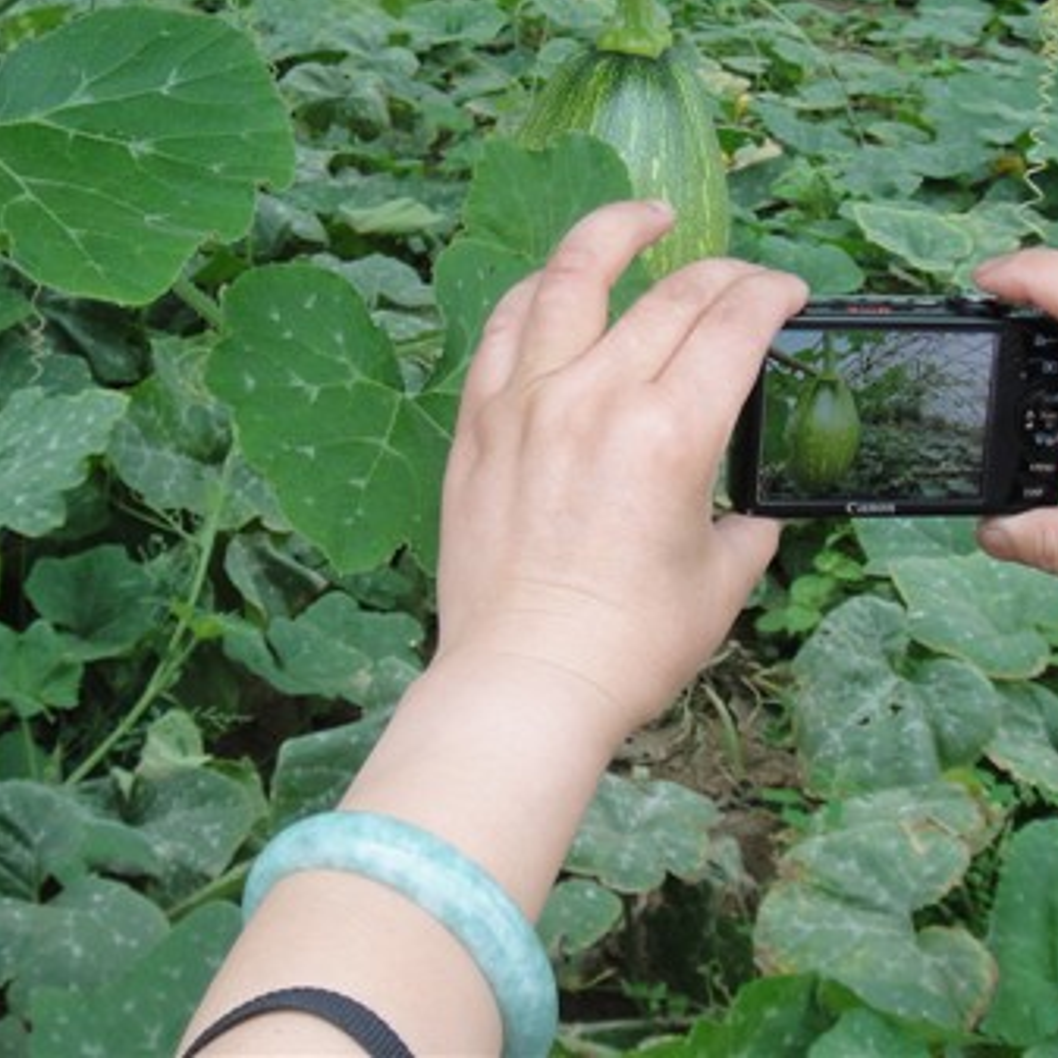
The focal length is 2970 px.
### If I'm looking through this camera, how far away is the digital camera?
a: 86.1 cm
b: 45.3 cm
a

